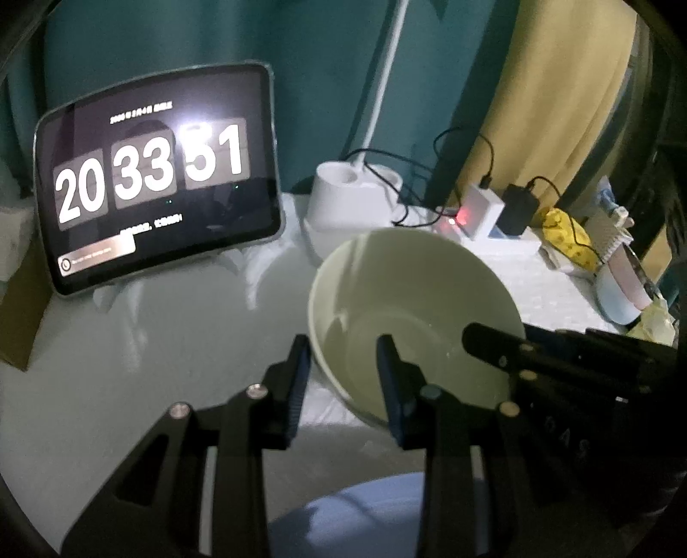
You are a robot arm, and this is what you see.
**Question:** Please identify which of the spot at x=309, y=158 and the spot at x=179, y=219 is nearest the camera.
**Answer:** the spot at x=179, y=219

**Question:** What's the distance from my viewpoint to the pale green bowl at x=412, y=300?
**Answer:** Looks like 185 mm.

**Question:** Camera distance of the tablet clock at x=159, y=180?
**Answer:** Roughly 171 mm from the viewpoint.

**Question:** Is the white textured cloth at x=129, y=343 more distant from the camera than 270 mm?
**Answer:** no

**Question:** How far back is the spot at x=287, y=144 relative to the spot at x=351, y=274, as seen by the camera?
**Answer:** By about 88 mm.

